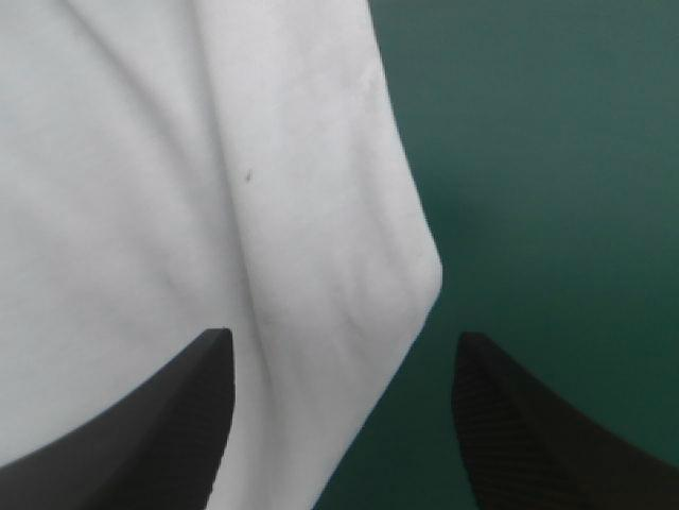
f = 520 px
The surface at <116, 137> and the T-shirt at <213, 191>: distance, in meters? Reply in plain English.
Approximately 0.031 m.
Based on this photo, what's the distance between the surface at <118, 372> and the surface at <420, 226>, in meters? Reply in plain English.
Roughly 0.106 m.
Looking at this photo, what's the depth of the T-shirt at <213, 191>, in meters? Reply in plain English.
Around 0.154 m.
